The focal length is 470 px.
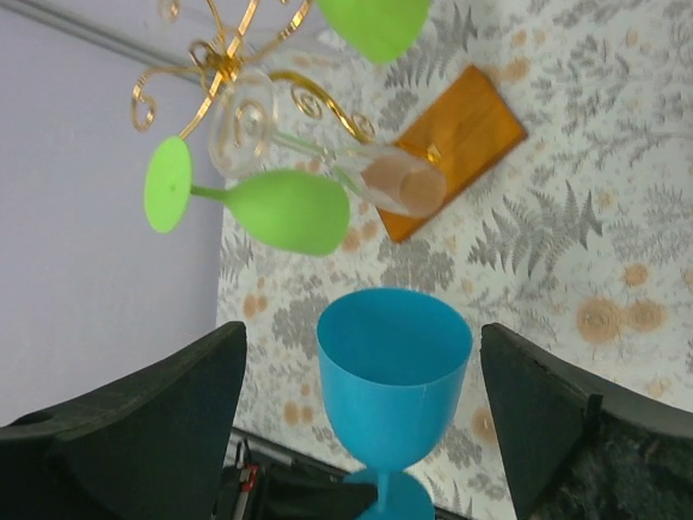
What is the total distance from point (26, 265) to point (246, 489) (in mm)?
689

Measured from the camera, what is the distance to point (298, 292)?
2.587 ft

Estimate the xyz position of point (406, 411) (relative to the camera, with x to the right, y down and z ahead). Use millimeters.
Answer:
(30, 75, 228)

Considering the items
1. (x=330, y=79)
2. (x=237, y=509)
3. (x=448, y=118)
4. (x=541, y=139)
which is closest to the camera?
(x=237, y=509)

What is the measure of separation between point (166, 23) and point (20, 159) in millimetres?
537

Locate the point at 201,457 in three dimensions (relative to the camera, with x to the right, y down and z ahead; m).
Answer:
(-0.033, 0.045, 0.107)

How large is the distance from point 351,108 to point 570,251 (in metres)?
0.414

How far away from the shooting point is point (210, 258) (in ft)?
3.385

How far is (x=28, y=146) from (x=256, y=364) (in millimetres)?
535

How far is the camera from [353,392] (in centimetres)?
23.2

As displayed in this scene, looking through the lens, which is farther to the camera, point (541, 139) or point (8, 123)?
point (8, 123)

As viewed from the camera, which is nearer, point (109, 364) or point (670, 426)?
point (670, 426)

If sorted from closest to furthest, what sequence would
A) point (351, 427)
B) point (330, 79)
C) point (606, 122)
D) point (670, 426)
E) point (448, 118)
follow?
point (670, 426) → point (351, 427) → point (606, 122) → point (448, 118) → point (330, 79)

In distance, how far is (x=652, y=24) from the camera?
44.5cm

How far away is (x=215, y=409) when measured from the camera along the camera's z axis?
117 millimetres

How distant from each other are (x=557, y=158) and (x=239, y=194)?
33.8cm

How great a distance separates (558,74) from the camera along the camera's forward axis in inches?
20.00

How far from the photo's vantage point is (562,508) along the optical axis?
83 millimetres

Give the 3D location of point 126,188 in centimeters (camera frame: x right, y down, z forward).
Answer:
(-42.4, -13.8, 91.5)

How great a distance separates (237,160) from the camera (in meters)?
0.313

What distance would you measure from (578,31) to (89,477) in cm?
58.8

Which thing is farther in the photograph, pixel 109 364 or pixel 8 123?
pixel 109 364

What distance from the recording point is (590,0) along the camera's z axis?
49.1cm
